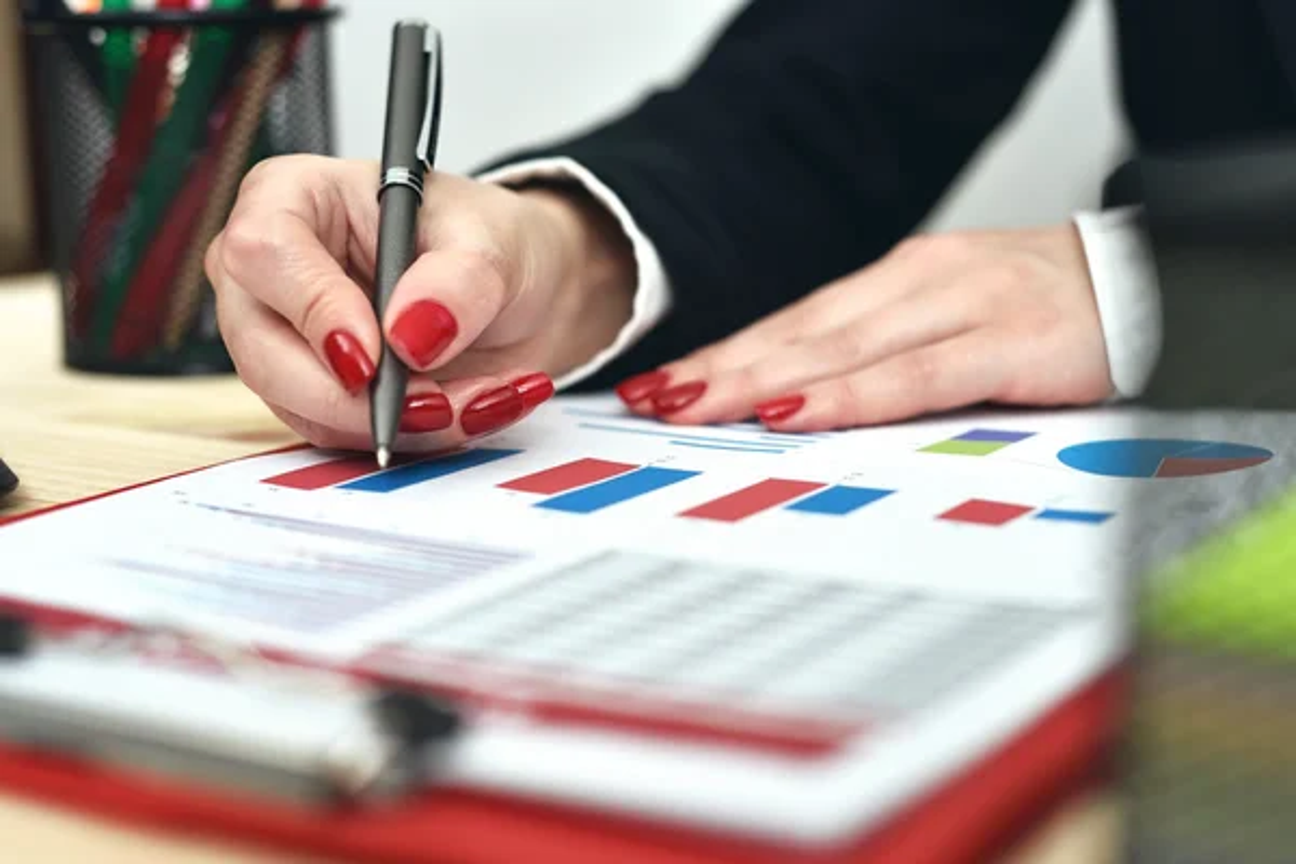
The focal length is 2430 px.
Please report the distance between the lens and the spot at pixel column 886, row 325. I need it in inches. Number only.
29.0

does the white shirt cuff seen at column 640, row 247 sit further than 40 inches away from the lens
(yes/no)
no

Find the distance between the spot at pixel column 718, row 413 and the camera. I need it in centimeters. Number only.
70.4

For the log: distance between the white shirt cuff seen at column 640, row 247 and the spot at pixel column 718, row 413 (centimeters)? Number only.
8.1

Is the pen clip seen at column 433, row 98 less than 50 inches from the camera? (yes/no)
yes

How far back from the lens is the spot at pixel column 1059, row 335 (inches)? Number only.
28.1

